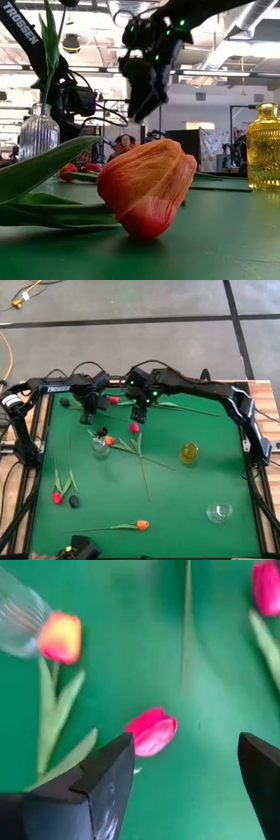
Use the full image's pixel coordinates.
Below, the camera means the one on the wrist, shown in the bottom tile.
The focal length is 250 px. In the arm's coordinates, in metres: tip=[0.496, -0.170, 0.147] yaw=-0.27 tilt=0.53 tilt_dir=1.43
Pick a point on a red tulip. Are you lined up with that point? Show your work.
Red tulip: pixel (150, 731)
Spot straight below the gripper: (185, 744)
Offset right in the image ≈ -0.030 m
Offset up in the image ≈ 0.011 m
Image right, in the arm's axes = (cos(yaw), sin(yaw)) = (cos(-0.27), sin(-0.27)) = (0.964, -0.267)
Image up, in the arm's axes = (-sin(yaw), cos(yaw)) = (0.267, 0.964)
Move = offset right × image right + offset up × image up = -0.030 × (0.964, -0.267) + 0.011 × (0.267, 0.964) = (-0.026, 0.019) m
Target = tip + move = (0.496, -0.170) + (-0.026, 0.019) = (0.470, -0.151) m
Length of the move = √((-0.026)² + 0.019²) = 0.032 m
Lined up (within 0.02 m)? 0.032 ≥ 0.02, so no
